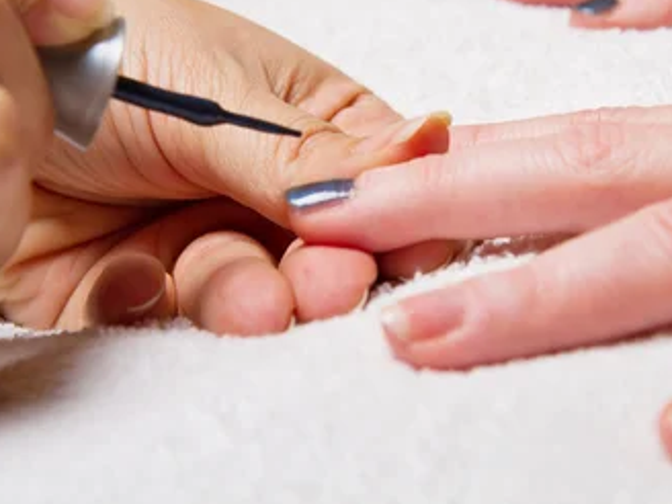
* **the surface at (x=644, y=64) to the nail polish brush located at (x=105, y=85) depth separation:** 125 millimetres
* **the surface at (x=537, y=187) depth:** 379 millimetres
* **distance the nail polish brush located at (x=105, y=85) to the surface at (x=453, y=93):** 135 millimetres
